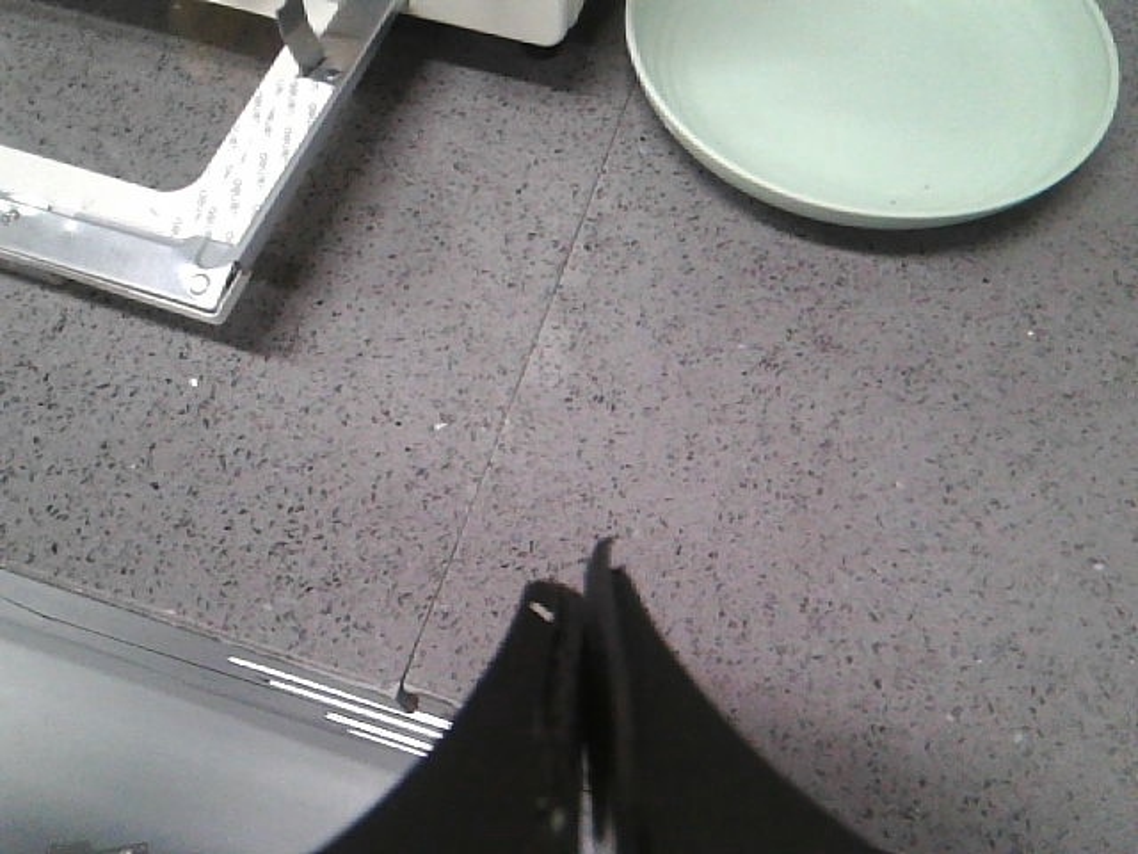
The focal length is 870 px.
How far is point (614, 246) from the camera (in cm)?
33.9
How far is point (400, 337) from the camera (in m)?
0.319
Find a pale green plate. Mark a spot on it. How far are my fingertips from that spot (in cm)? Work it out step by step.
Where the fingertips would meet: pixel (586, 646), depth: about 11.7 cm
Pale green plate: pixel (879, 114), depth: about 36.7 cm
Ahead = object depth - fingertip depth = 36.7 - 11.7 = 25.0 cm
Right of the fingertips: about 12.8 cm
Down from the fingertips: about -15.3 cm
Distance = sqrt(ahead^2 + right^2 + down^2) = sqrt(25.0^2 + 12.8^2 + (-15.3)^2) = 32.0 cm
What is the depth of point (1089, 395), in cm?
31.3
